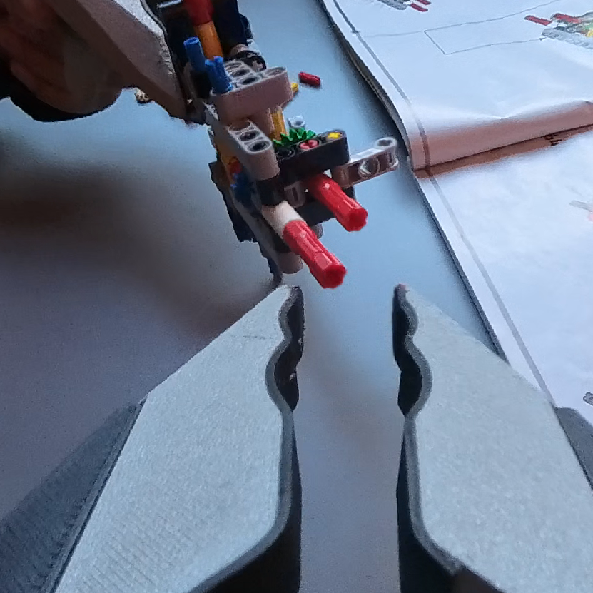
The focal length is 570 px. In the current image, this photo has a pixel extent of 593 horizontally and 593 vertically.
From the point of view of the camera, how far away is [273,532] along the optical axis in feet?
0.23

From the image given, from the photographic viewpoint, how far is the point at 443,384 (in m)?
0.10

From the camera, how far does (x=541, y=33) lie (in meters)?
0.33

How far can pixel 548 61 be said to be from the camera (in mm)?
306

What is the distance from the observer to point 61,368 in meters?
0.25

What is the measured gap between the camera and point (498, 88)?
11.49 inches

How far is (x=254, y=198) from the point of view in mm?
168

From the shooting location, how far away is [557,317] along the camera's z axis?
211 mm

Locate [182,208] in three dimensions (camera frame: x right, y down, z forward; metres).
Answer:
(-0.056, -0.043, 0.306)

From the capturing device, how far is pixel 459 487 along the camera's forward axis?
2.98 inches
